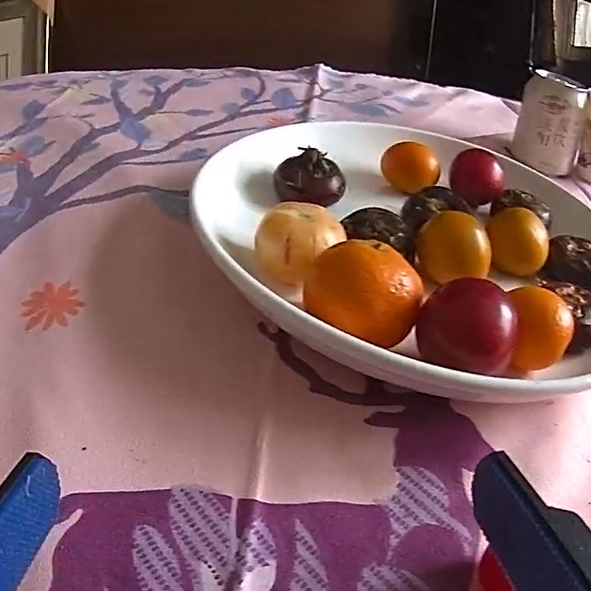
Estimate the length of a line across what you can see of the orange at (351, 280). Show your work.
True size ≈ 4.3 cm
Edge pixels: (313, 262), (417, 313)
Apparent size = √((417 - 313)² + (313 - 262)²) = 116 px
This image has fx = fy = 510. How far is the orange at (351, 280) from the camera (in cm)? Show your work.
Depth = focal length · true size / apparent size = 510 · 4.3 / 116 = 18.9 cm
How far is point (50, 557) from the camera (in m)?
0.137
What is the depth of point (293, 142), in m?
0.324
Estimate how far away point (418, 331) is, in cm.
18.0
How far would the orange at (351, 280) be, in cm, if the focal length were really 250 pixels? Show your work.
Depth = focal length · true size / apparent size = 250 · 4.3 / 116 = 9.3 cm
